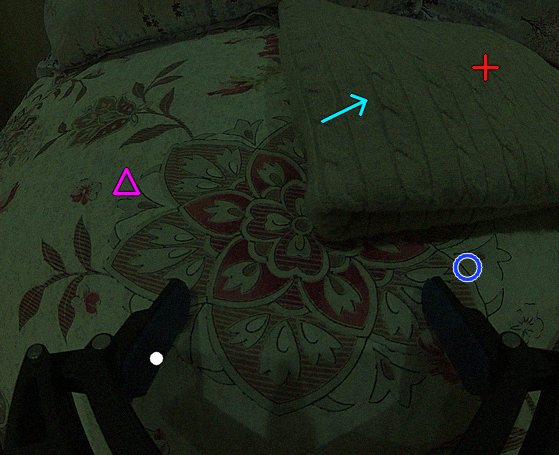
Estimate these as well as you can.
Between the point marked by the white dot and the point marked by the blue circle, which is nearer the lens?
The closer one is the point marked by the white dot.

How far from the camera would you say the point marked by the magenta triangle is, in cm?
16 cm.

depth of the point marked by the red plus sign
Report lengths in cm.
The depth is 11 cm.

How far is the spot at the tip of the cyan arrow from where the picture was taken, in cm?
10 cm or so.

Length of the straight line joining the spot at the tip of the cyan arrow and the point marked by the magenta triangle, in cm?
It comes to 15 cm.

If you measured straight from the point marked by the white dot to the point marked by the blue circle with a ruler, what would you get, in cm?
Approximately 14 cm.

